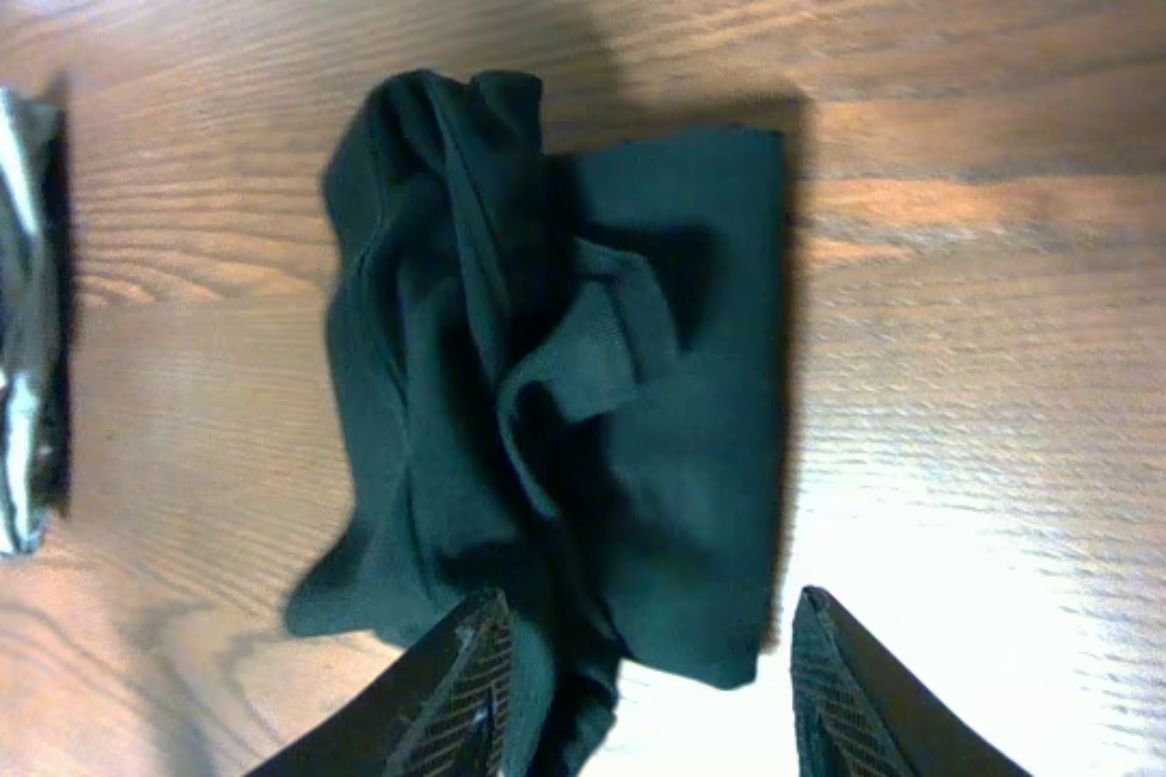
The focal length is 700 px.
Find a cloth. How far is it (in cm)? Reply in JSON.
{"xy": [14, 132], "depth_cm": 46.9}
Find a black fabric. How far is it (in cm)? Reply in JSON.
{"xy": [556, 314], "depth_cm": 22.1}
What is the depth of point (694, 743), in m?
0.255
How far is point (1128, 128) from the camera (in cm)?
18.5
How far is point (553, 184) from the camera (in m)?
0.243
